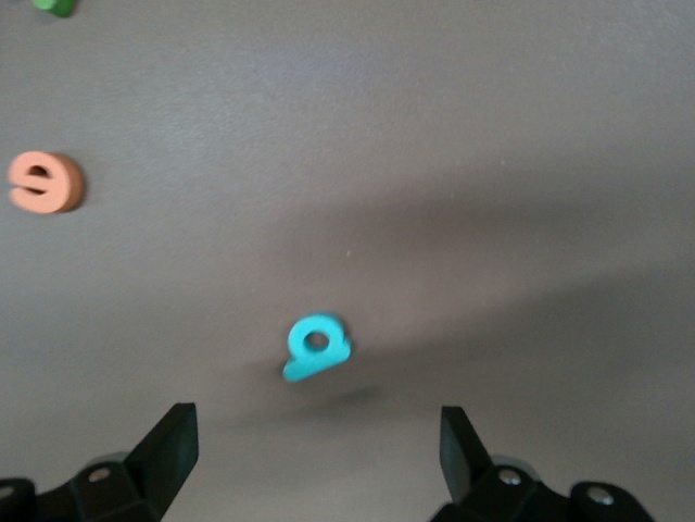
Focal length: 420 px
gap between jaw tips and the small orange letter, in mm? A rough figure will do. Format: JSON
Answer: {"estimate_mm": 150}
